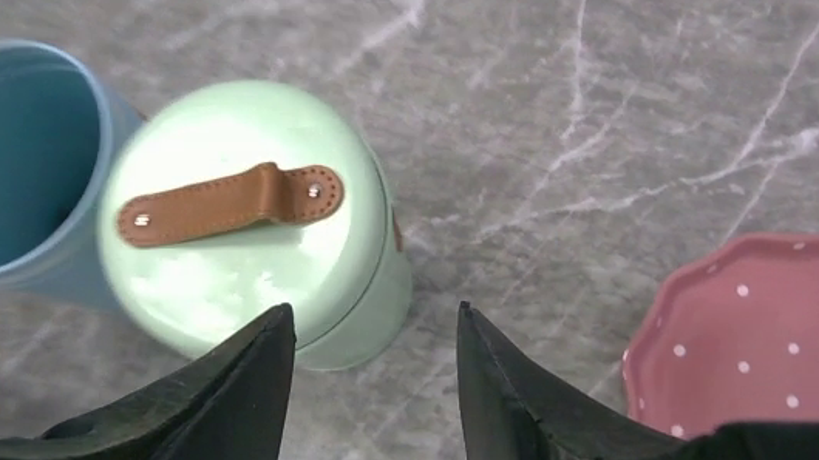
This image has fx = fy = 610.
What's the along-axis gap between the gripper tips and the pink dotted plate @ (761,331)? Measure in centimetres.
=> I'd say 10.2 cm.
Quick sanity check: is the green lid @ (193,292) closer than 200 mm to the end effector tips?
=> Yes
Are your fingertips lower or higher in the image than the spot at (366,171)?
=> The fingertips are lower in the image.
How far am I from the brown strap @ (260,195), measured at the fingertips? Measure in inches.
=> 2.9 in from the fingertips.
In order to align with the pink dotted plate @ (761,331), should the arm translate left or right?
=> Confirmed: right.
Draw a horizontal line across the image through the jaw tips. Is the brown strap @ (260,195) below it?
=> No.
